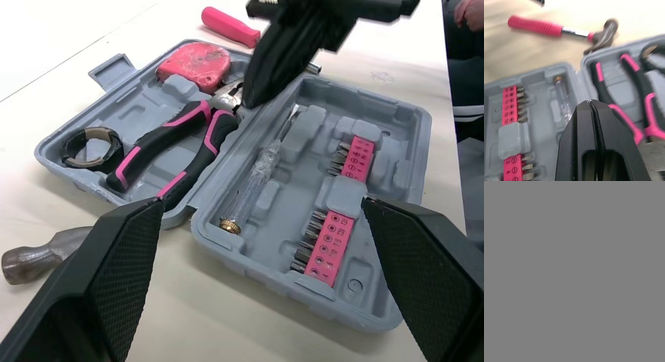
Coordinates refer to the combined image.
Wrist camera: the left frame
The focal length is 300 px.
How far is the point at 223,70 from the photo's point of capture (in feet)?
0.901

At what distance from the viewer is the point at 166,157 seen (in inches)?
8.40

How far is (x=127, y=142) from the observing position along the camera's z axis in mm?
218

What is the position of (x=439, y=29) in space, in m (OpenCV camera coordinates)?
(0.263, -0.202, 0.386)

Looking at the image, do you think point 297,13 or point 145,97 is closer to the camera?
point 297,13

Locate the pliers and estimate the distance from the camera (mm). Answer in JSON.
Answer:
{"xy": [149, 147], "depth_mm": 208}

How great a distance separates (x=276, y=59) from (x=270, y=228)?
0.331ft

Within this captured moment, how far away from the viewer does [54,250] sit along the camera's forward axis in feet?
0.534

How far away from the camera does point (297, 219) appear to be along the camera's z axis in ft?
0.607

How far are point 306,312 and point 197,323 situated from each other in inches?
2.28

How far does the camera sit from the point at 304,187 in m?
0.201

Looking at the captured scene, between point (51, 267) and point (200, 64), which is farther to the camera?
point (200, 64)

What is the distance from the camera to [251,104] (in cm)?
18.2

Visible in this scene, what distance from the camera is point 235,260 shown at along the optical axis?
6.11 inches

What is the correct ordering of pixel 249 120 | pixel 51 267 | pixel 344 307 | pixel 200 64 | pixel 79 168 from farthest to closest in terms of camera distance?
1. pixel 200 64
2. pixel 249 120
3. pixel 79 168
4. pixel 51 267
5. pixel 344 307

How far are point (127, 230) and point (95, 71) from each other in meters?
0.215

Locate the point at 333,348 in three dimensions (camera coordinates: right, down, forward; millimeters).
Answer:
(45, 83, 145)

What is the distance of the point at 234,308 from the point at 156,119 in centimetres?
15.3
